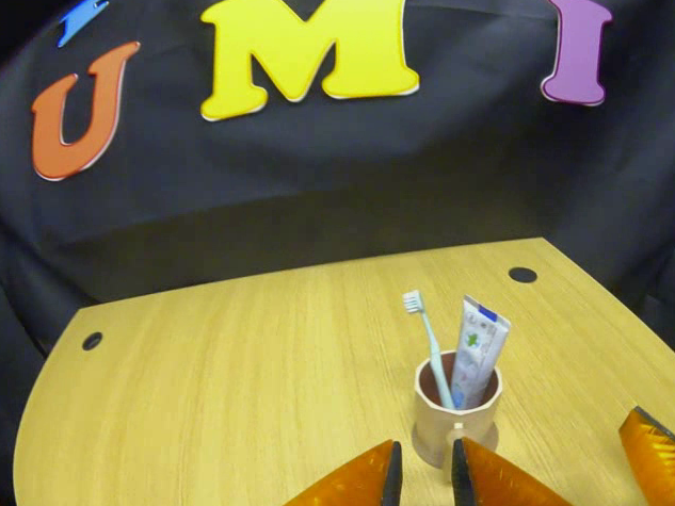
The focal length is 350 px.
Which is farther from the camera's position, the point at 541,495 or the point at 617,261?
the point at 617,261

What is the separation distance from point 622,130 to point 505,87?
248mm

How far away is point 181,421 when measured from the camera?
0.993 ft

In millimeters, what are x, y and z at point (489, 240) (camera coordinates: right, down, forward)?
(283, -34, 598)

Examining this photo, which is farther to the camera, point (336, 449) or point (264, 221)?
point (264, 221)

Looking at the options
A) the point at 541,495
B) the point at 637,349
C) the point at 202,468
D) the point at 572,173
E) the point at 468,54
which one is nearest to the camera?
the point at 541,495

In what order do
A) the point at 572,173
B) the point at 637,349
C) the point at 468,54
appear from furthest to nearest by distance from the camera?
the point at 572,173 > the point at 468,54 > the point at 637,349

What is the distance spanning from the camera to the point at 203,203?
47.8 cm

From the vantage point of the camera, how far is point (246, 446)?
0.269 meters

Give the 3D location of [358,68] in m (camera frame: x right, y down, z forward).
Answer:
(0.008, -0.296, 0.417)

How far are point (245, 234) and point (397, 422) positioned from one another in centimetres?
37.3

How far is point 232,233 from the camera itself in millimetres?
512

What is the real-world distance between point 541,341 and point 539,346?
0.037 ft

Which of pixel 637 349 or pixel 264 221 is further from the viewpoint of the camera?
pixel 264 221

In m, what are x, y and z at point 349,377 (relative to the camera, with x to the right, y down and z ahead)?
(0.008, 0.149, 0.340)

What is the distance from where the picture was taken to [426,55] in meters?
0.406

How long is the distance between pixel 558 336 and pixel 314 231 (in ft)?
1.293

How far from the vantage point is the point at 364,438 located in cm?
26.4

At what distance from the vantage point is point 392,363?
351mm

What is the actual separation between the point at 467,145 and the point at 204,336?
0.501 meters

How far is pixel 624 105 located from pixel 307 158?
558 mm

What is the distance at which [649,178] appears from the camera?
17.93 inches

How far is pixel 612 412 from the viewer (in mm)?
222
